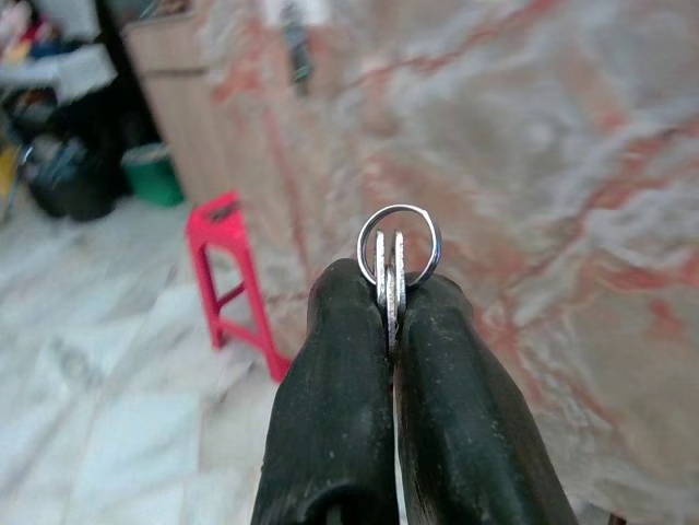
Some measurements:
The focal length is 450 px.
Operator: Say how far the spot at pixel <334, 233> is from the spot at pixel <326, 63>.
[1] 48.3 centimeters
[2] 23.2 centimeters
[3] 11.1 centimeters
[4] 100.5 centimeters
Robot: 2
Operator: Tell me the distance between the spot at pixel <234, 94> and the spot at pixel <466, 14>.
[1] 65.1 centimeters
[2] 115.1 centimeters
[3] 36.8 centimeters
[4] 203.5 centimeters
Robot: 3
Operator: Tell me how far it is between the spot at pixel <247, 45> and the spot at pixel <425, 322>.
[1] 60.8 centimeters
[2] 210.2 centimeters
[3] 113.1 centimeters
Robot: 1
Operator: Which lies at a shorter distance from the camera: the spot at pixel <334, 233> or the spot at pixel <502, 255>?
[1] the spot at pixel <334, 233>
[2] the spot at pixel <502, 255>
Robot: 2
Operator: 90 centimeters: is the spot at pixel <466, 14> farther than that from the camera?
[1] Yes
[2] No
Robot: 2
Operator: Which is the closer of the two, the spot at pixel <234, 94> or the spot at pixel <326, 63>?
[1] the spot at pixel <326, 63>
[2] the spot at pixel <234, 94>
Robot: 1
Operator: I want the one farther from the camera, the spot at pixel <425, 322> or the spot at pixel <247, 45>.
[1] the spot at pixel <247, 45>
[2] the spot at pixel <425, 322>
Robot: 1
